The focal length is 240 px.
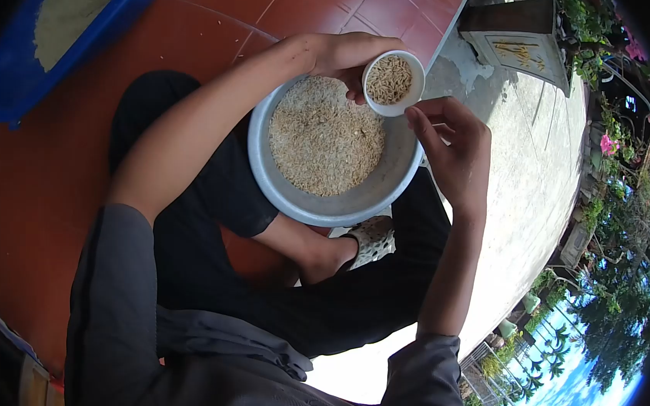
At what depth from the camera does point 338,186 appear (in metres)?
0.447

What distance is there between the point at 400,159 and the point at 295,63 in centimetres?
27.8

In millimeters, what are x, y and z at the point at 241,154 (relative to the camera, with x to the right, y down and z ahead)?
(-113, -67, 304)

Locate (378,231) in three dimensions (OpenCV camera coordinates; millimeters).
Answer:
(139, 72, 603)

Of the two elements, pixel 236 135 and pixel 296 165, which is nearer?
pixel 236 135

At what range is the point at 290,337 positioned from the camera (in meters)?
0.406

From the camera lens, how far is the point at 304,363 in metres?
0.409

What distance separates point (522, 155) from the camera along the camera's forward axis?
1.213 m

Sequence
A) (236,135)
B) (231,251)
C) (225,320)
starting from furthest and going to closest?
1. (231,251)
2. (225,320)
3. (236,135)

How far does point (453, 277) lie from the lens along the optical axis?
27.2 centimetres

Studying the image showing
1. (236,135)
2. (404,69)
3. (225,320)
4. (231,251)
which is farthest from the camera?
(231,251)

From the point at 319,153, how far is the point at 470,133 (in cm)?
25.4

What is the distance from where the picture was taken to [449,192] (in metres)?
0.228

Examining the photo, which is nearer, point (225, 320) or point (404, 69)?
point (404, 69)

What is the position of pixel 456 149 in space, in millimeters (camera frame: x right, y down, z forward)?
(135, -56, 213)

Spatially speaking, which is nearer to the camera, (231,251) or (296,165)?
(296,165)

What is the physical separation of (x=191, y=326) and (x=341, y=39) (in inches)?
17.99

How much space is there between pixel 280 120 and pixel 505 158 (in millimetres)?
1437

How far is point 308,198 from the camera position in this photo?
0.422m

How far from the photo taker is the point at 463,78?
0.785 meters

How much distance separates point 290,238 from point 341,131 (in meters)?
0.209

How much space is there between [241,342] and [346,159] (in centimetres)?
37.7

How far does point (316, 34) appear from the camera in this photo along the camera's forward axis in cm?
20.3
